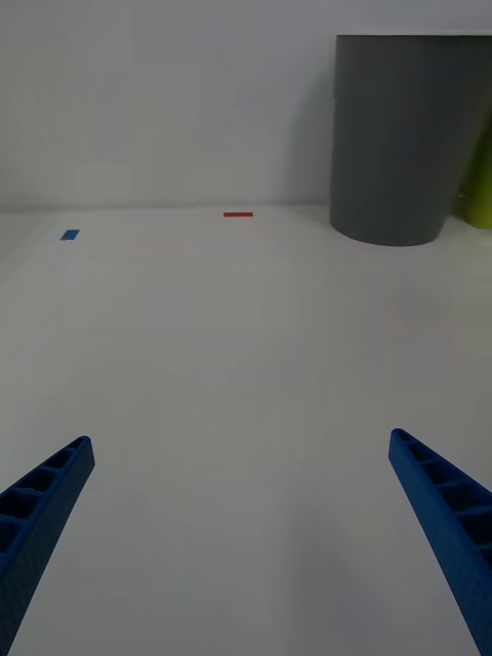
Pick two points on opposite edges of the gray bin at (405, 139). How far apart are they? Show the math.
Real span ≈ 22.8 cm
Edges: (407, 245), (415, 35)
Span in the image = √((415 - 407)² + (245 - 35)²) = 210 px
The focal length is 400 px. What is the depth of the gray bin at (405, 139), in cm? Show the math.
Depth = focal length × real span / span in the image = 400 × 22.8 / 210 = 43.4 cm
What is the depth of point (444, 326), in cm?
38.0
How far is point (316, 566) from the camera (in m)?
0.204
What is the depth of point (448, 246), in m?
0.527
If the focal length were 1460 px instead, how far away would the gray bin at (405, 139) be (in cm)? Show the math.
Depth = focal length × real span / span in the image = 1460 × 22.8 / 210 = 158.5 cm
